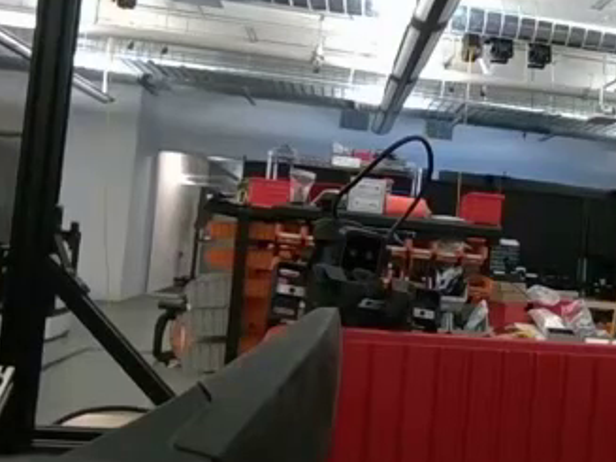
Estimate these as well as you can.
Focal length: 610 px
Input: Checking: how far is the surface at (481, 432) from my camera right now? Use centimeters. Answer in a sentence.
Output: It's 53.1 centimeters away.
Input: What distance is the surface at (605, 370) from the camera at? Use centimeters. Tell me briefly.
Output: Estimated at 52.6 centimeters.
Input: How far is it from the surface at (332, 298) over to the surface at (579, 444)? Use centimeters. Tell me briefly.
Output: Around 27.2 centimeters, point to point.
